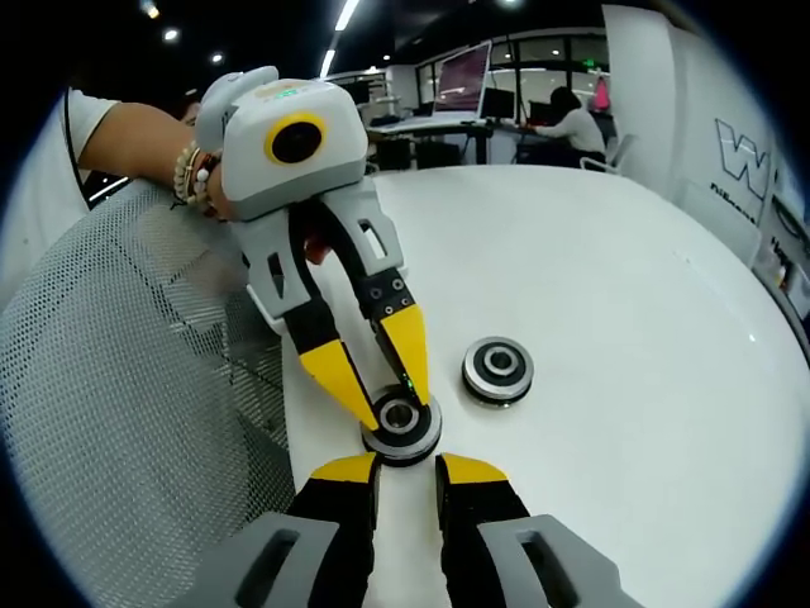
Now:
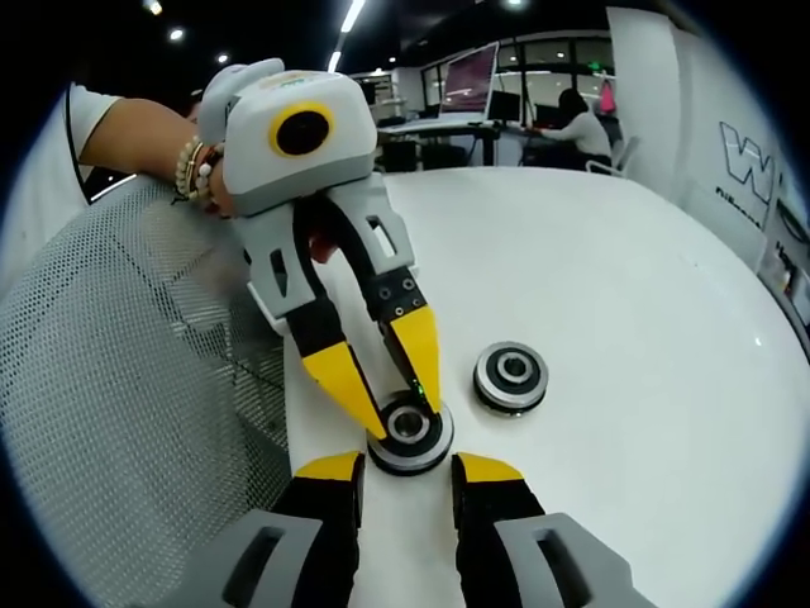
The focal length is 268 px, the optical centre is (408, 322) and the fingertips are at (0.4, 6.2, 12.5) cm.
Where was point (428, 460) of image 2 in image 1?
[417, 449]
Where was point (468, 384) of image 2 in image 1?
[457, 376]
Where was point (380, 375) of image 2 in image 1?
[372, 370]
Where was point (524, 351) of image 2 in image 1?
[510, 345]
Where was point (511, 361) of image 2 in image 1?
[498, 355]
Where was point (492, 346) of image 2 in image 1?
[480, 341]
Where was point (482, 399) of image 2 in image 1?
[470, 391]
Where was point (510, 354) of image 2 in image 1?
[497, 348]
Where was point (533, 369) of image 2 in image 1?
[519, 362]
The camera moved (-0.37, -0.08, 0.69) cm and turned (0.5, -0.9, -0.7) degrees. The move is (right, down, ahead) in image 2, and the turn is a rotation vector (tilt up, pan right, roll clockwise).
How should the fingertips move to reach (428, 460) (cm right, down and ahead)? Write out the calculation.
In image 1: (417, 449)
Lens distortion: small
Corrected for the turn = (417, 449) rotated by (-0.5, 0.9, 0.7) degrees = (420, 452)
Parallax in x = 420 − 428 = -8 px, too small to triangulate
Depth ≈ 10.8 cm
Right of the camera ≈ 0.9 cm
Down from the camera ≈ 6.1 cm
From the fingertips = (right, down, depth) − fingertips = (0.9, 6.1, 10.8) − (0.4, 6.2, 12.5) = (0.5, -0.1, -1.7) cm
If I closed now, would that point be between the fingertips? yes
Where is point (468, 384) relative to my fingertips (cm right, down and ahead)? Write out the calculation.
In image 1: (457, 376)
Lens distortion: small
Corrected for the turn = (457, 376) rotated by (-0.5, 0.9, 0.7) degrees = (461, 379)
Parallax in x = 461 − 468 = -7 px, too small to triangulate
Depth ≈ 15.2 cm
Right of the camera = (x − centre x) × depth ÷ focal length = (468 − 408) × 15.2 ÷ 268 = 3.4 cm
Down from the camera = (y − centre y) × depth ÷ focal length = (384 − 322) × 15.2 ÷ 268 = 3.5 cm
From the fingertips = (right, down, depth) − fingertips = (3.4, 3.5, 15.2) − (0.4, 6.2, 12.5) = (3.0, -2.7, 2.7) cm
If I closed now, would that point be between the fingertips? no
